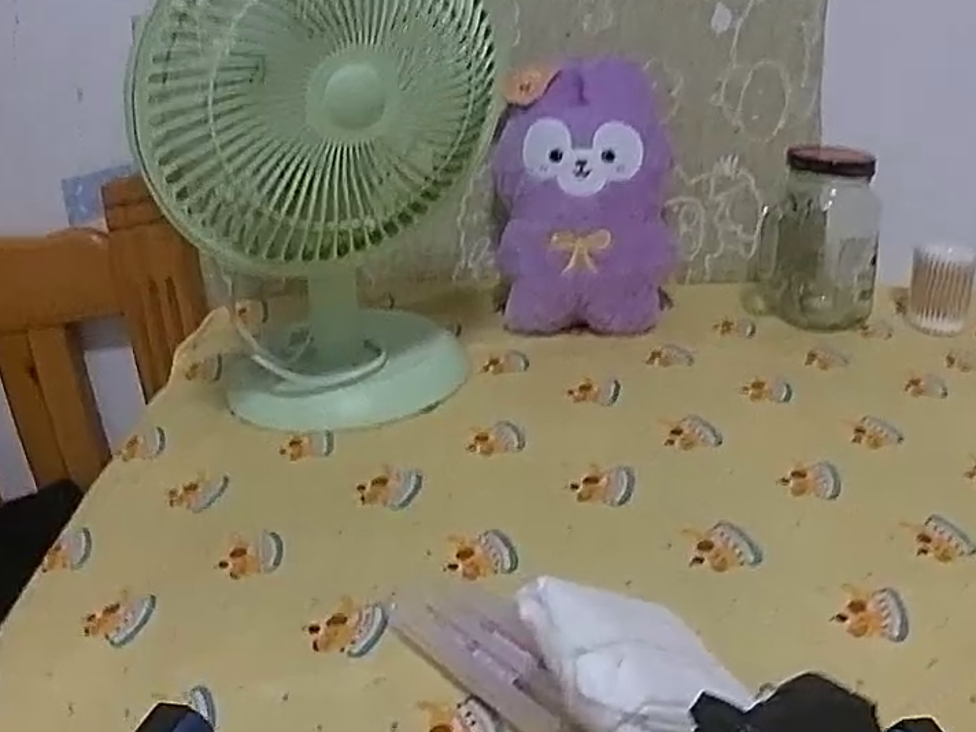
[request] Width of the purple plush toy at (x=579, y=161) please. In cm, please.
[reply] 12.6 centimeters
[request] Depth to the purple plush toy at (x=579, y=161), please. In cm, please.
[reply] 60.3 centimeters
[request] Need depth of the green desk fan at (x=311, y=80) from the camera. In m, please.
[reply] 0.376 meters
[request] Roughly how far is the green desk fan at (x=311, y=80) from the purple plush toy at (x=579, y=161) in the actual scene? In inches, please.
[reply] 10.7 inches
